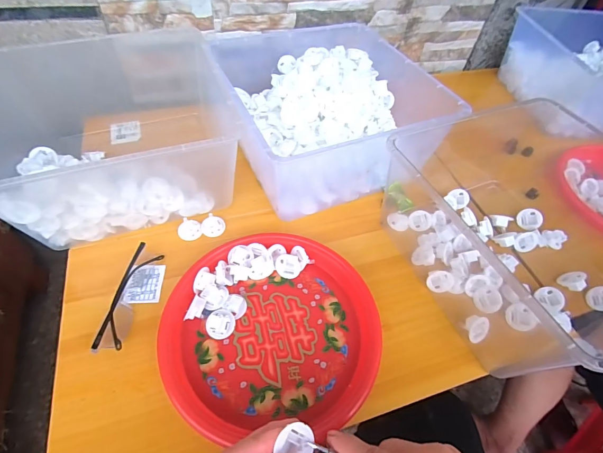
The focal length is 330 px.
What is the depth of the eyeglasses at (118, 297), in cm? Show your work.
Endpoints: (145, 243), (95, 351)
Real span ≈ 14.0 cm
Apparent span = √((145 - 95)² + (351 - 243)²) = 119 px
Depth = focal length × real span / apparent span = 330 × 14.0 / 119 = 38.8 cm
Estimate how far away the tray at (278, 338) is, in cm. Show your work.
Endpoints: (156, 340), (381, 340)
Real span ≈ 26.1 cm
Apparent span = 381 - 156 = 225 px
Depth = focal length × real span / apparent span = 330 × 26.1 / 225 = 38.3 cm
